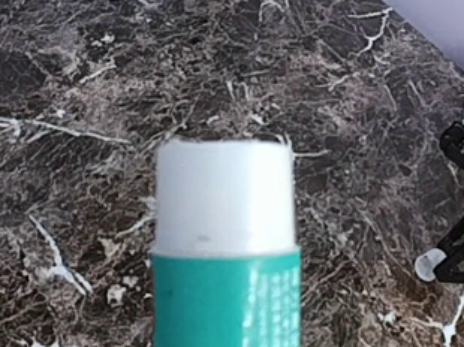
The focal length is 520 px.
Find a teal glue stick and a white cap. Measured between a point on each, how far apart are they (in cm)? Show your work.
Teal glue stick: pixel (225, 255), depth ≈ 7.2 cm
White cap: pixel (225, 193), depth ≈ 7.3 cm
Offset across the image ≈ 0.9 cm
Depth offset = 7.3 - 7.2 = 0.1 cm
Total distance = sqrt(offset across the image^2 + depth offset^2) = sqrt(0.9^2 + 0.1^2) = 0.9 cm
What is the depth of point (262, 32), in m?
0.580
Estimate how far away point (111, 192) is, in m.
0.384
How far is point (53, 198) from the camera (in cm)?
36.4
